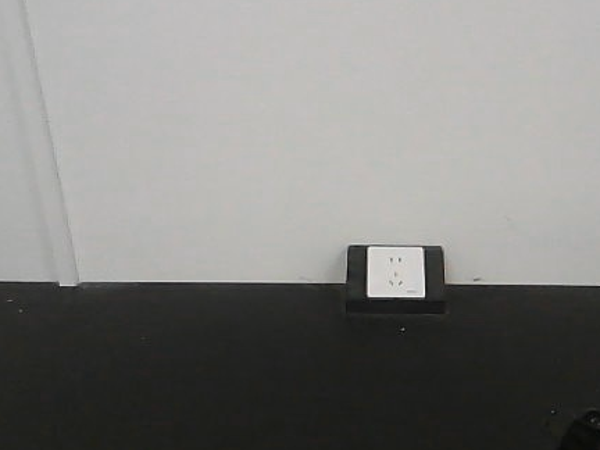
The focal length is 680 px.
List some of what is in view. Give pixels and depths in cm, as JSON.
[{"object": "black socket mounting box", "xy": [435, 302], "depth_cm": 99.1}]
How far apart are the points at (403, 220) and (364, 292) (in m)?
0.129
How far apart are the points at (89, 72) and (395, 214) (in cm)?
47.8
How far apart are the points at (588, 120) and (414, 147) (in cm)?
25.0
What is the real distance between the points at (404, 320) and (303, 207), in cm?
22.7
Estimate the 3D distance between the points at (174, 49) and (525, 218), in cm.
55.9
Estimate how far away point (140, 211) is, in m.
1.033
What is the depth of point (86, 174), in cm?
102.1
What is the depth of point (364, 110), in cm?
96.9
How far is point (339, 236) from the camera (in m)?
1.053
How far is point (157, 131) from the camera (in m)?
0.981
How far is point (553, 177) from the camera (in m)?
0.997
